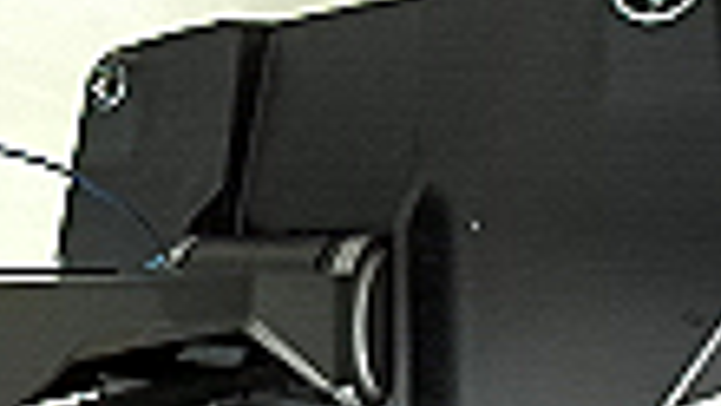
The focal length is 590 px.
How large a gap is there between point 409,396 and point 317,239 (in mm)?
136

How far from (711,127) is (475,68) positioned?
163mm

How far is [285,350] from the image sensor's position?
35.9 cm

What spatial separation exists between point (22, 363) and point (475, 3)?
414mm

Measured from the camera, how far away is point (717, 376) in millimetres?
397

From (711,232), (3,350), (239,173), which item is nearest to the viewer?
(3,350)

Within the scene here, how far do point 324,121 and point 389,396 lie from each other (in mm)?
267

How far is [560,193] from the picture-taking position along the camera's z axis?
17.42 inches

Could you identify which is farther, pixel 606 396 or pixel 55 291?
pixel 606 396

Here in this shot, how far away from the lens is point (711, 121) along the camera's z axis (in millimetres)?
415

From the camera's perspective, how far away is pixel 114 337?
0.24 metres

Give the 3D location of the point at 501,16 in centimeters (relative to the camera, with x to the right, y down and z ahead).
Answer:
(11.0, -14.8, 47.3)

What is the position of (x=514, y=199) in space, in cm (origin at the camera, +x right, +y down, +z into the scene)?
(11.3, -0.3, 45.0)

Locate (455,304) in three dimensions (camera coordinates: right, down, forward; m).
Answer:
(0.070, 0.076, 0.454)

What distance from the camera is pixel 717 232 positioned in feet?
1.33

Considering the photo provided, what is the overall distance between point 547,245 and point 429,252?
85 millimetres

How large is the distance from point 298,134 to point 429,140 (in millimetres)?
157

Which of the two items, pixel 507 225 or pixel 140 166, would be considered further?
pixel 140 166

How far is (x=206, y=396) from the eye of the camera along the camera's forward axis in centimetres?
33.6

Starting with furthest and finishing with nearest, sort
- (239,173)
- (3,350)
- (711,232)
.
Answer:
(239,173)
(711,232)
(3,350)

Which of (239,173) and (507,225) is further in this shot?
(239,173)

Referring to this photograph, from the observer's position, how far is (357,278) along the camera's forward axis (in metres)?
0.39

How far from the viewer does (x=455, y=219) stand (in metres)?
0.46
